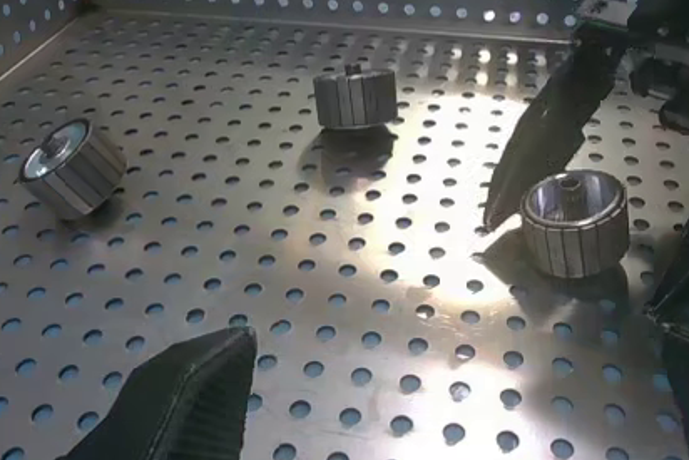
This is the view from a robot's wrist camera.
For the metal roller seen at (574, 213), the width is 0.034 metres.
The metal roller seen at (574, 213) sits 0.222 metres from the camera.
